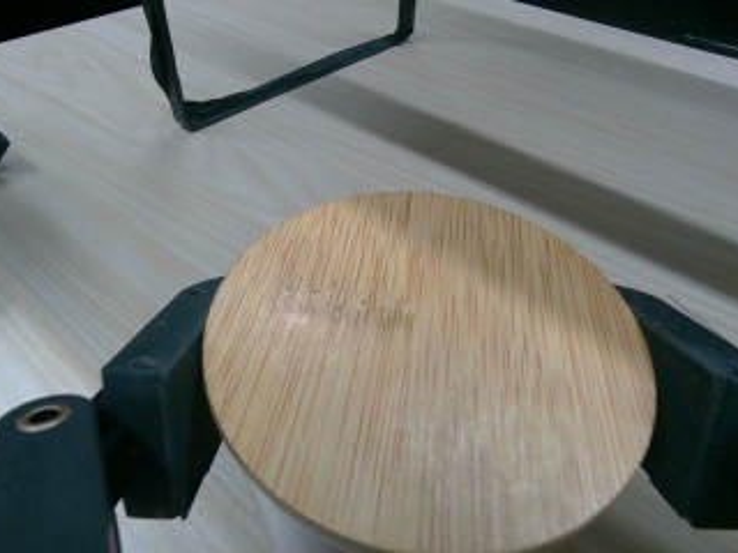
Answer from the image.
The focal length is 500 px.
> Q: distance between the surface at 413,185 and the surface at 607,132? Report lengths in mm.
134
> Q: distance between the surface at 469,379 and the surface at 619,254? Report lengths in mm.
177
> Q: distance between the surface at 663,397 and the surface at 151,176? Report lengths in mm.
240
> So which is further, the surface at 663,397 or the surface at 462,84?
surface at 462,84
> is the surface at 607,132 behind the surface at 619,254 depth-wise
Yep
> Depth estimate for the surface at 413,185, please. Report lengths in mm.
249
